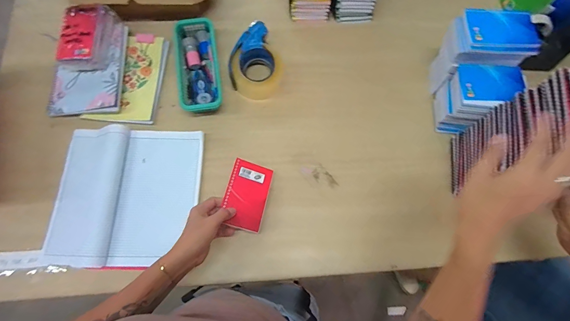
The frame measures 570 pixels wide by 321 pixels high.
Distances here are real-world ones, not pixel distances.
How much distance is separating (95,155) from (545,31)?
1030 millimetres

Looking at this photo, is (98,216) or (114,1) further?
(114,1)

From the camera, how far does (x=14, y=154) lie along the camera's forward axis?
64.7 centimetres

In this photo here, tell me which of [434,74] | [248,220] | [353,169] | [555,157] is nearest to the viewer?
[555,157]

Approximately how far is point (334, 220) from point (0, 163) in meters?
0.717

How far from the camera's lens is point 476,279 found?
348mm

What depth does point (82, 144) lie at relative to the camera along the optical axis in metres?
0.624

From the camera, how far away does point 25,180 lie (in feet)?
2.095

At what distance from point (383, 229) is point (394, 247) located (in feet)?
0.131

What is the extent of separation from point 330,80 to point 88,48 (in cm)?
53.3

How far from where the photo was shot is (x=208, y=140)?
0.656 m

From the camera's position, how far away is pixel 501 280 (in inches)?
34.72

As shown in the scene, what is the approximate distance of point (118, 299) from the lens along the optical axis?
0.439m

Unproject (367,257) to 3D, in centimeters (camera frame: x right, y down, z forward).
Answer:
(16.3, 19.2, 59.7)

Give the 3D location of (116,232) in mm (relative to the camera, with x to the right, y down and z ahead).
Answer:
(-326, 140, 579)

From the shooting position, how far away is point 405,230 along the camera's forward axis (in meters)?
0.596

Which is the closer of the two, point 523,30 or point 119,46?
point 523,30

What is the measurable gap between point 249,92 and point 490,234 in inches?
20.62

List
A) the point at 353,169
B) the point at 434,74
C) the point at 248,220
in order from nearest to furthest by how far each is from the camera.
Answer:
the point at 248,220, the point at 353,169, the point at 434,74

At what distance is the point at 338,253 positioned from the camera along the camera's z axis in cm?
60.1

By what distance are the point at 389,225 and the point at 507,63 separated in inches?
15.86

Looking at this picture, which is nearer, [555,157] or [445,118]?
[555,157]

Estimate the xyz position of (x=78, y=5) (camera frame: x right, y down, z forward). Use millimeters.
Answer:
(-459, -343, 674)
